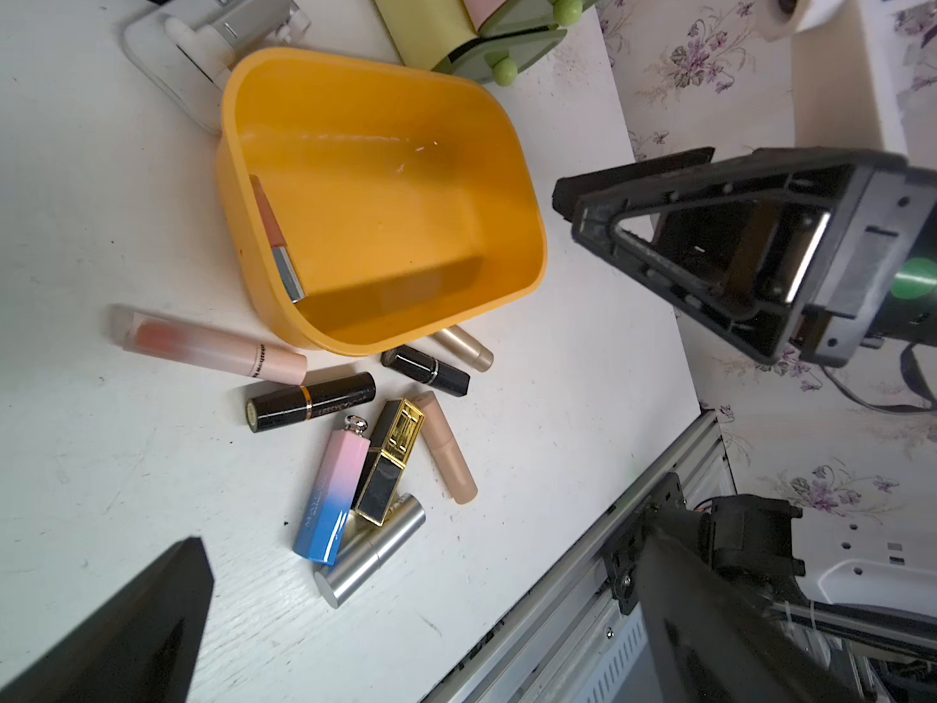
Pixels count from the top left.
> How much approach distance remains between the fingertips and the pink gloss tube?
about 13.6 centimetres
> L/R offset to the pink gloss tube from the tips?
12.1 centimetres to the left
